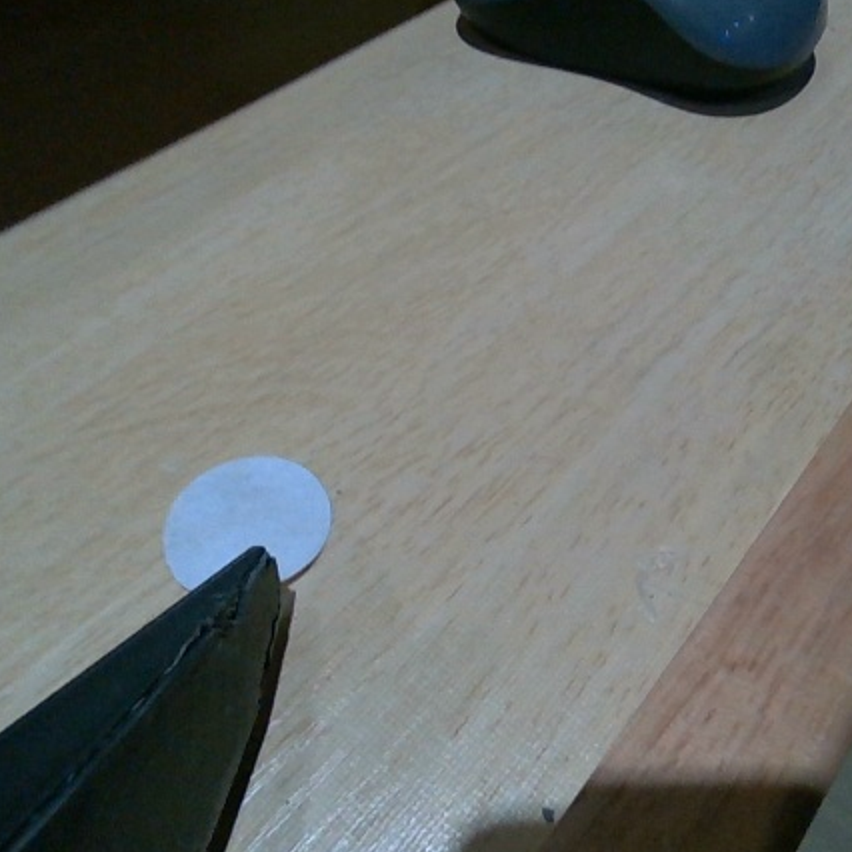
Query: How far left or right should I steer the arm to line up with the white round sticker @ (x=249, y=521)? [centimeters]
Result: Around 4.9 cm to the left.
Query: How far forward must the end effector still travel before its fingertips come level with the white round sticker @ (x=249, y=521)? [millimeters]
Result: About 16 mm.
